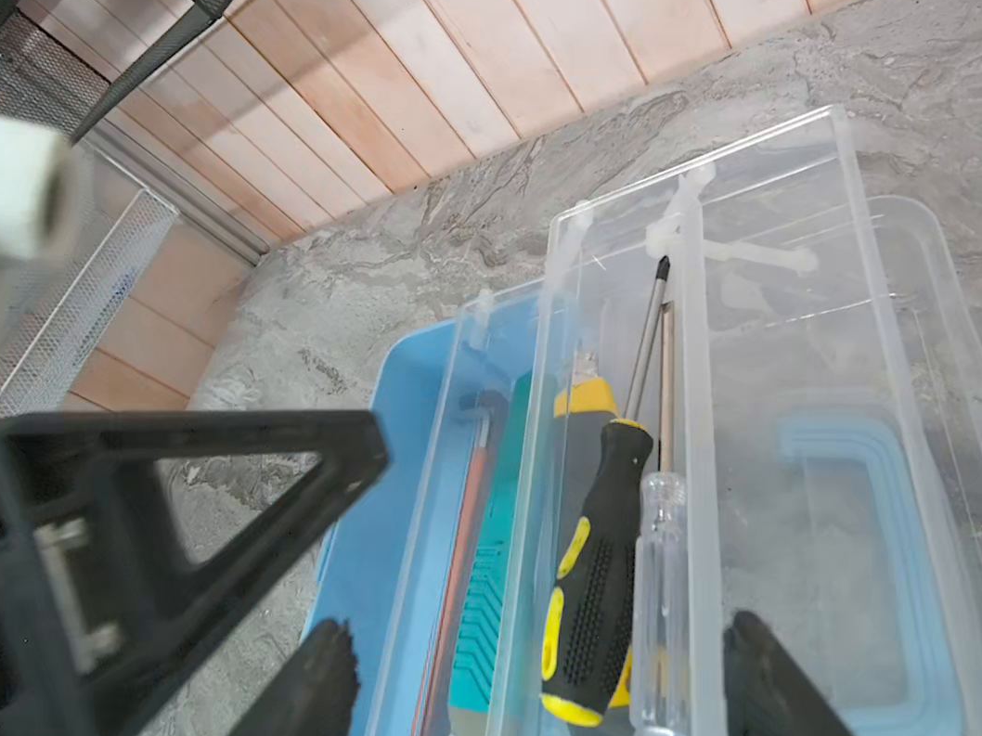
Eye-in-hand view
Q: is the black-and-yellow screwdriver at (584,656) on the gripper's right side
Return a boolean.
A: True
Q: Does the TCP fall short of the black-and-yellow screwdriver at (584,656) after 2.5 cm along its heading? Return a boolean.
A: True
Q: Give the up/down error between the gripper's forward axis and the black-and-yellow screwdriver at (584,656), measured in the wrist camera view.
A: Down by 7.4 cm.
